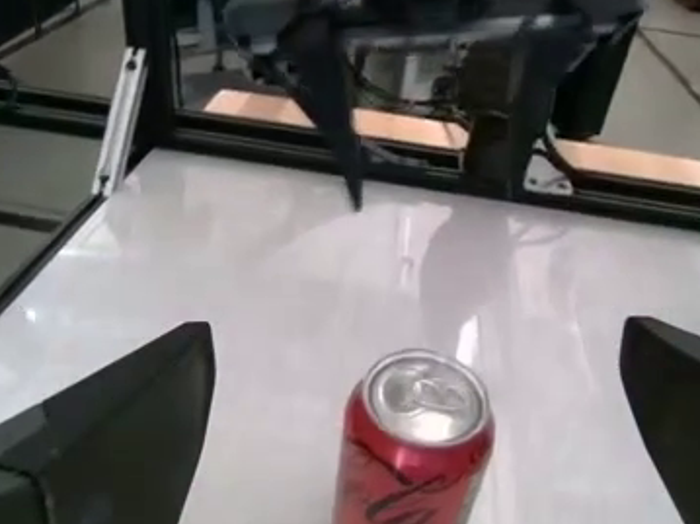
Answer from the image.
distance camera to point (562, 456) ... 0.401 meters
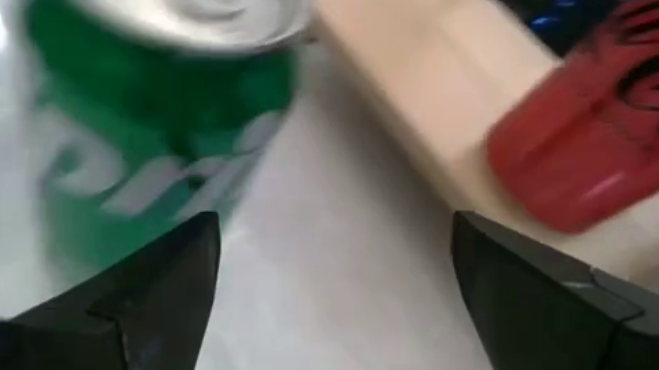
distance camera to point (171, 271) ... 0.074 meters
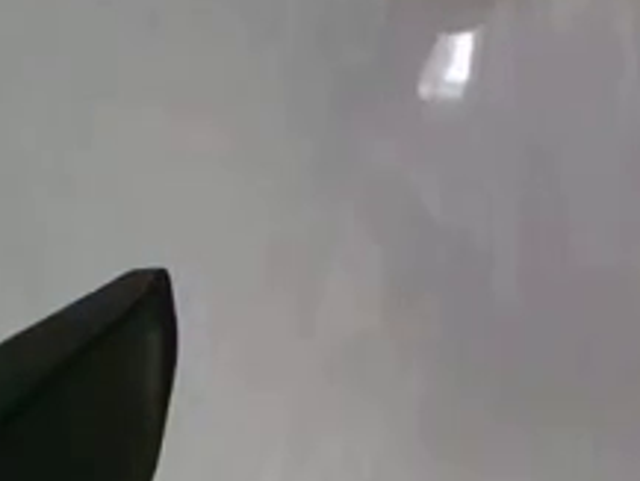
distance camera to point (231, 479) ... 0.282 meters
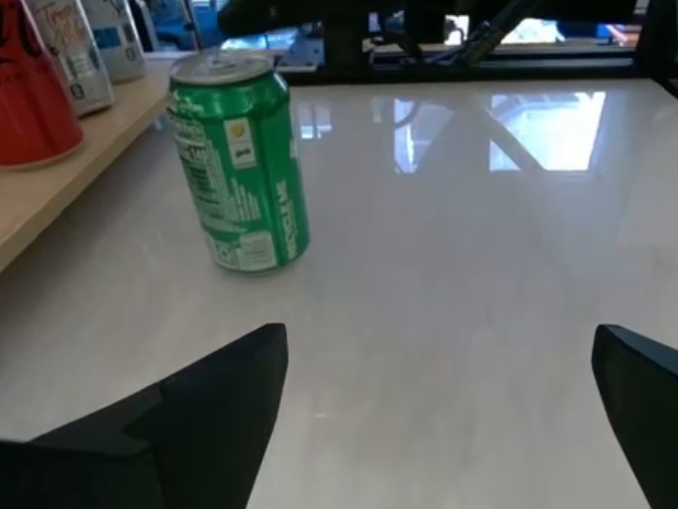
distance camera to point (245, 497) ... 0.088 meters
